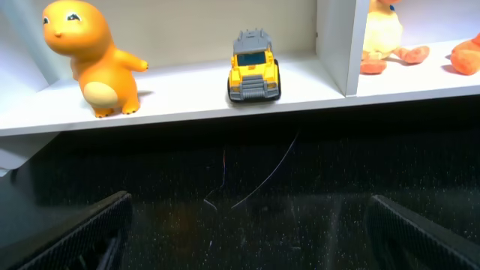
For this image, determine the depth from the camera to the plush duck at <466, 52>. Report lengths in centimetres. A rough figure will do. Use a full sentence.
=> Relative to the camera, the plush duck at <466, 52> sits at a depth of 26 cm.
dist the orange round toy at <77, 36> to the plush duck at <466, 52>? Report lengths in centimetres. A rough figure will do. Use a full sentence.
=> The segment joining the orange round toy at <77, 36> and the plush duck at <466, 52> has a length of 42 cm.
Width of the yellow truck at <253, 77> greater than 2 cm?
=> yep
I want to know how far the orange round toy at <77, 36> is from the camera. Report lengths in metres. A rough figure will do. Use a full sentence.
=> The z-distance from the camera to the orange round toy at <77, 36> is 0.26 m.
